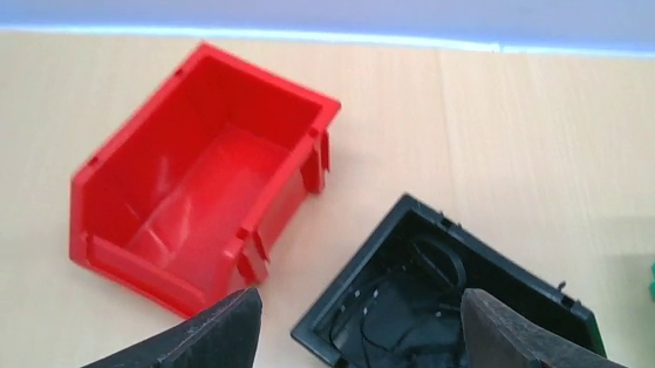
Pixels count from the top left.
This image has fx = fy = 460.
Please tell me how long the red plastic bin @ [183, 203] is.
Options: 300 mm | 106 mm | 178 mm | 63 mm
178 mm
